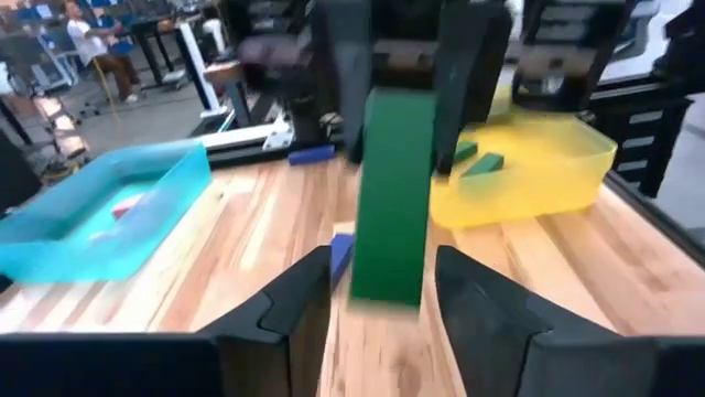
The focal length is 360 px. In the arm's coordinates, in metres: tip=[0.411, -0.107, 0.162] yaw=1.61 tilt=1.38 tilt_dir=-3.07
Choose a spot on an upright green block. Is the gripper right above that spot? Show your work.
Upright green block: at (392, 199)
Spot straight below the gripper: (387, 263)
Error right in the picture ≈ 0.005 m
Error up in the picture ≈ 0.014 m
Picture right, in the arm's axes = (cos(yaw), sin(yaw)) = (cos(1.61), sin(1.61)) = (-0.039, 0.999)
Picture up, in the arm's axes = (-sin(yaw), cos(yaw)) = (-0.999, -0.039)
Move = error right × picture right + error up × picture up = 0.005 × (-0.039, 0.999) + 0.014 × (-0.999, -0.039) = (-0.014, 0.004) m
New position = tip + move = (0.411, -0.107) + (-0.014, 0.004) = (0.397, -0.103) m
Length of the move = √((-0.014)² + 0.004²) = 0.015 m
Lined up (within 0.02 m)? 0.015 < 0.02, so yes
